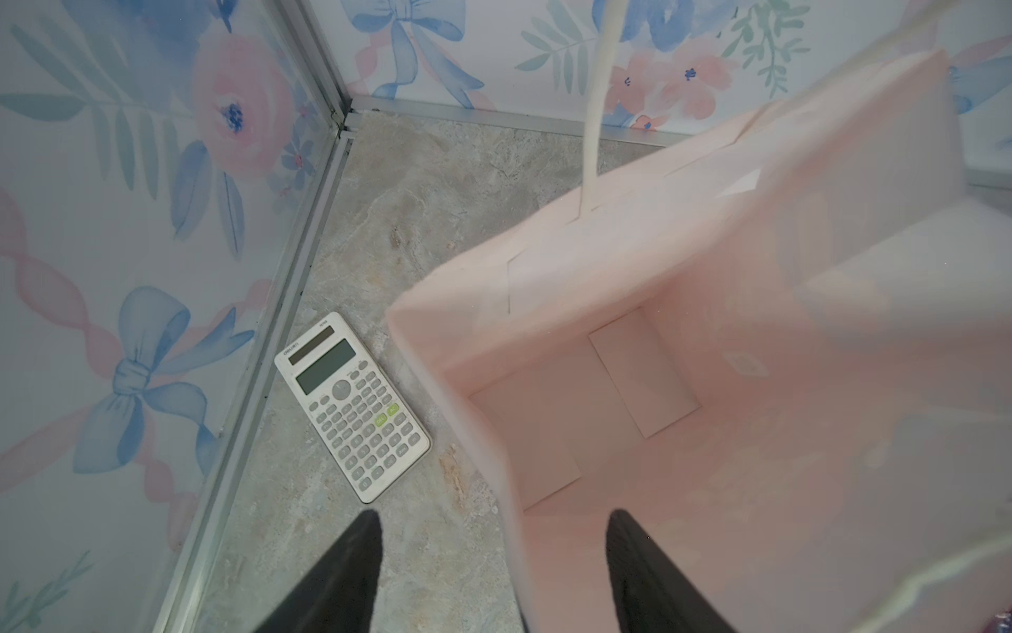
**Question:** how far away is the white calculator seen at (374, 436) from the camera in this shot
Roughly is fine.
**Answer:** About 0.33 meters.

